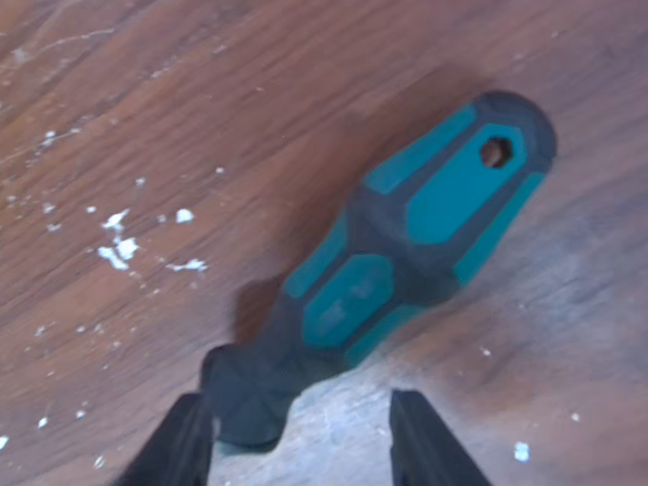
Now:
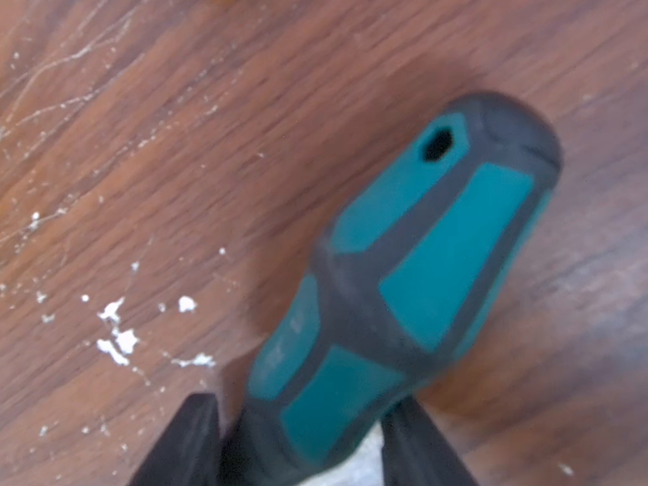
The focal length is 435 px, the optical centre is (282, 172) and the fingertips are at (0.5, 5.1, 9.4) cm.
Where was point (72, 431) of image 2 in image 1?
[67, 331]
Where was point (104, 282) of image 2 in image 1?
[110, 195]
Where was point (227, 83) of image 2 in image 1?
[235, 26]
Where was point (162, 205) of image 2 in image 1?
[169, 129]
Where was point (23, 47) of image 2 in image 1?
out of view
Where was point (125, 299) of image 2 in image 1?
[128, 211]
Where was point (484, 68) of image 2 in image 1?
[444, 28]
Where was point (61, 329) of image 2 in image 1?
[66, 237]
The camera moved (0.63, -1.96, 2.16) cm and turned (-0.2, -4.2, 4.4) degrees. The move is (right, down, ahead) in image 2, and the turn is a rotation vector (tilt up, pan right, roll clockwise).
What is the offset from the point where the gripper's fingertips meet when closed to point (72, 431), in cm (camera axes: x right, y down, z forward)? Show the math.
Same point in image 1: (67, 331)
Lens distortion: small
Corrected for the turn = (67, 331) rotated by (0.2, 4.2, -4.4) degrees = (118, 339)
Shift in y = 339 - 431 = -92 px
Pixels from centre = 339 - 172 = 167 px
Depth = (focal length · move down - pixels from centre · move ahead) / shift = (435 · (-1.96) - 167 · 2.16) / (-92) = (-852.6 - 360.72) / (-92) = -1213.32 / (-92) = 13.2 cm
Right of the camera ≈ -6.4 cm
Down from the camera ≈ 7.4 cm
From the fingertips = (right, down, depth) - fingertips = (-6.4, 7.4, 13.2) - (0.5, 5.1, 9.4) = (-6.9, 2.3, 3.8) cm
Between the fingers? no
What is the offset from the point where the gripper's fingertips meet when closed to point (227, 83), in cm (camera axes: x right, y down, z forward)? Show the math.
Same point in image 1: (235, 26)
Lens distortion: small, but non-square pixels can throw off triangulation
Estimated depth ≈ 11.1 cm
Right of the camera ≈ -1.4 cm
Down from the camera ≈ -2.1 cm
From the fingertips = (right, down, depth) - fingertips = (-1.4, -2.1, 11.1) - (0.5, 5.1, 9.4) = (-1.9, -7.2, 1.7) cm
Between the fingers? no
